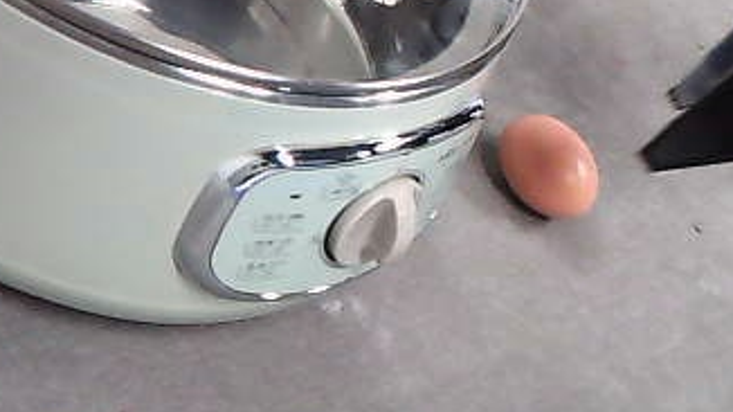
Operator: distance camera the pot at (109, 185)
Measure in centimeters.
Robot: 29.9 centimeters
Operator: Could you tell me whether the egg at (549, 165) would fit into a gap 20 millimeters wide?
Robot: no
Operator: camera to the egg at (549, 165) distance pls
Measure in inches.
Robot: 20.0 inches
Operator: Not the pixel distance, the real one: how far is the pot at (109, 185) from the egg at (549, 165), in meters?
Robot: 0.263 meters
